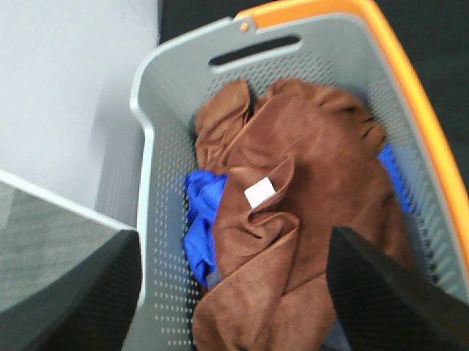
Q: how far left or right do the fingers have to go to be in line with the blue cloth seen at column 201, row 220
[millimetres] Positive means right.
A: -33
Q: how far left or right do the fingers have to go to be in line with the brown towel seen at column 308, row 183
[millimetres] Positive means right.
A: 88
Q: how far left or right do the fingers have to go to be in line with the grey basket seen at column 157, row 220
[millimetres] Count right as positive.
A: -75
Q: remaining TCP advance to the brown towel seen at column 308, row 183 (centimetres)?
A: 26.6
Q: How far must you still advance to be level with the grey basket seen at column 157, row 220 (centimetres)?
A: 22.9
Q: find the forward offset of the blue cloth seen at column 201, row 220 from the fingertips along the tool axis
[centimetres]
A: 27.3
